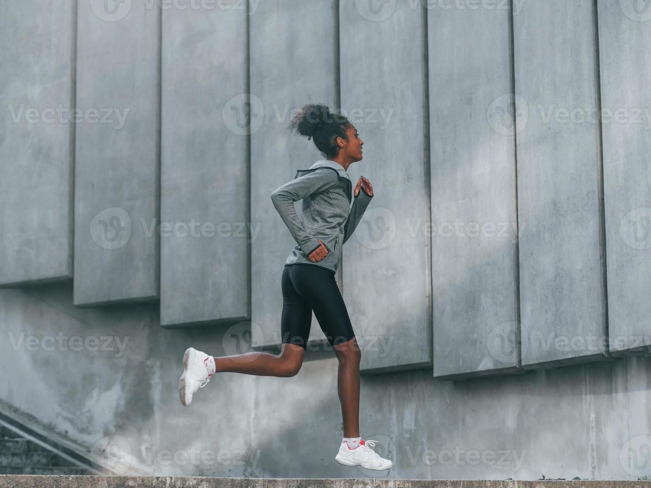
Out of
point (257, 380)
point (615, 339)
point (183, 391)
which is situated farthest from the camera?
point (257, 380)

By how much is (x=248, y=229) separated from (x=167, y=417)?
2.23 m

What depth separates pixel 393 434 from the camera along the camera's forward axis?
31.2 ft

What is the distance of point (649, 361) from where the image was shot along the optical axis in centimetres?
789

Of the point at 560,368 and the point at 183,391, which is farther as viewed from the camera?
the point at 560,368

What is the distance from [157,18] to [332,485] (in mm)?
7497

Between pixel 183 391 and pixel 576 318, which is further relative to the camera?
pixel 576 318

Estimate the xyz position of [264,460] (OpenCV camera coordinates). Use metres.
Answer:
(-0.61, 2.16, 10.18)

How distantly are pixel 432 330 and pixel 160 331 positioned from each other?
333 centimetres

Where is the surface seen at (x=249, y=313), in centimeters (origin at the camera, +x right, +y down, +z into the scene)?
(-76, 70, 1023)

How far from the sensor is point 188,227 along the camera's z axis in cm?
1053

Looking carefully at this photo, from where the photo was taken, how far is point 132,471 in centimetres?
1075

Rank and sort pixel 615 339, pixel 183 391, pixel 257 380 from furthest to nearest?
pixel 257 380, pixel 615 339, pixel 183 391

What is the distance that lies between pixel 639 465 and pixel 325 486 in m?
3.83

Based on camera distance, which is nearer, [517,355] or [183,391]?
[183,391]

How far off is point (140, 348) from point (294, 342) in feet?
18.8

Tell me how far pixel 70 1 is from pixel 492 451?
274 inches

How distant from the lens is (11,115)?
12.0 m

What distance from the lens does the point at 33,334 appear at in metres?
12.0

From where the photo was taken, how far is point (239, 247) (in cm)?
1028

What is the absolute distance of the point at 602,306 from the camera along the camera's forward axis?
7915 millimetres

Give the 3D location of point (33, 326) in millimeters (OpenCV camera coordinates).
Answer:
(-3437, 971, 12016)

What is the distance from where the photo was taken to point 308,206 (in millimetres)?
5839
